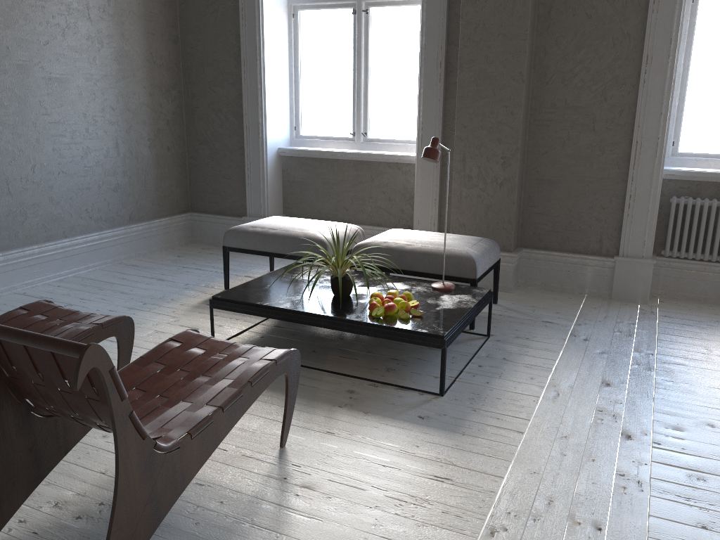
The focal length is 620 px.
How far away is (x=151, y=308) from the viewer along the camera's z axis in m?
3.97

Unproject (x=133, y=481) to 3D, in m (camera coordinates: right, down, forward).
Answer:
(-0.68, 0.57, 1.68)

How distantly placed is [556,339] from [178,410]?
2.27 metres

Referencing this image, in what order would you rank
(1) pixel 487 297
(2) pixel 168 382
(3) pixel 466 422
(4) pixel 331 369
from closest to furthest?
(2) pixel 168 382 → (3) pixel 466 422 → (4) pixel 331 369 → (1) pixel 487 297

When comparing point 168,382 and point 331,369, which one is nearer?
point 168,382

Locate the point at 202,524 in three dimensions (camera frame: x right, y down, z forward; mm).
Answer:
(-580, 800, 1954)

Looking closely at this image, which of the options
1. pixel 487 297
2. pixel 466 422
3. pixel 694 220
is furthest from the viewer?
pixel 694 220

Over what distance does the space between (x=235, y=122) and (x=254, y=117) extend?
23 centimetres

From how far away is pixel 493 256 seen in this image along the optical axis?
3.95 meters

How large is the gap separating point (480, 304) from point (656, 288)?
1852 millimetres

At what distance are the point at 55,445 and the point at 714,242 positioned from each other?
4016 mm

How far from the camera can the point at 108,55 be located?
15.5ft

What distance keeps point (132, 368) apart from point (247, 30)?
3633 millimetres

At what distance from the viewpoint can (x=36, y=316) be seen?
272 cm

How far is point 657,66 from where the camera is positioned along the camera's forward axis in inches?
155

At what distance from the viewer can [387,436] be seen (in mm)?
2494

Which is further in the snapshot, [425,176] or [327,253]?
[425,176]

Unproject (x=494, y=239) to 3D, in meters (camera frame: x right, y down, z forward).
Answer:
(0.77, -0.22, 4.45)

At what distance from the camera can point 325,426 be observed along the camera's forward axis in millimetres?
2564

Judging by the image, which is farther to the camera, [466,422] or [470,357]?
[470,357]

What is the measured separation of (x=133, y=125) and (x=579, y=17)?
3474mm

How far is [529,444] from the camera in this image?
8.11 ft

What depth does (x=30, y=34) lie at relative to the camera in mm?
4129
